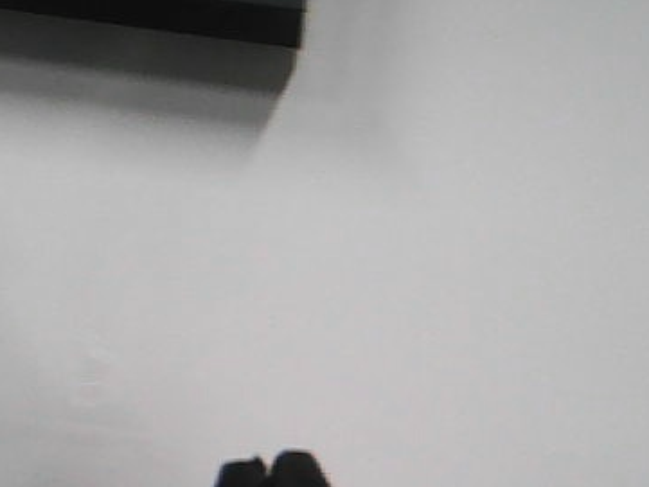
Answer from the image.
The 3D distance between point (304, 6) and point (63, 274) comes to 9 inches.
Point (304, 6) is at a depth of 18 inches.
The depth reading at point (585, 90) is 21 inches.
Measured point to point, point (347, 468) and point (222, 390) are 4 inches apart.
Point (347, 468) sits 23 inches from the camera.
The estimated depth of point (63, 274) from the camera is 22 inches.
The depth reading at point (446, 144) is 21 inches.
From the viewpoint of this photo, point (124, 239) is 22 inches away.
